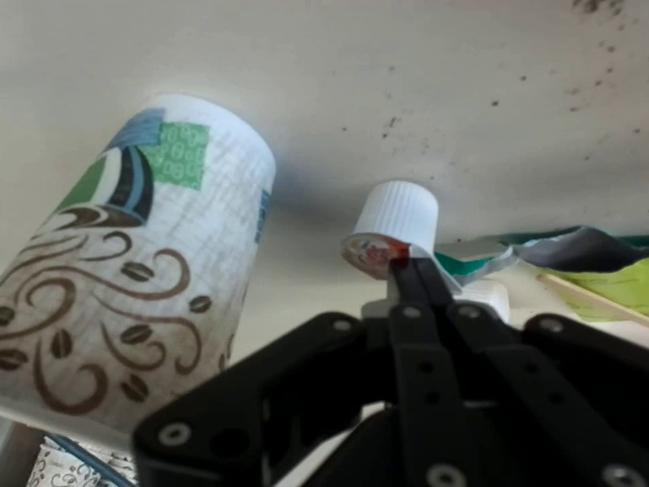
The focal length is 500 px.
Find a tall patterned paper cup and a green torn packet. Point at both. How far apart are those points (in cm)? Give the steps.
Tall patterned paper cup: pixel (126, 270), depth ≈ 13.7 cm
Green torn packet: pixel (647, 283), depth ≈ 17.8 cm
Offset across the image ≈ 17.1 cm
Depth offset = 17.8 - 13.7 = 4.1 cm
Distance = sqrt(offset across the image^2 + depth offset^2) = sqrt(17.1^2 + 4.1^2) = 17.6 cm
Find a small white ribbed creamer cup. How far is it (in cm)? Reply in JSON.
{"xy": [399, 212], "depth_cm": 17.7}
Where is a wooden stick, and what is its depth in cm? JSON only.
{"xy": [634, 314], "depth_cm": 20.3}
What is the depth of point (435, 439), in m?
0.076
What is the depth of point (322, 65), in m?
0.149
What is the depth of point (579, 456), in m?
0.073
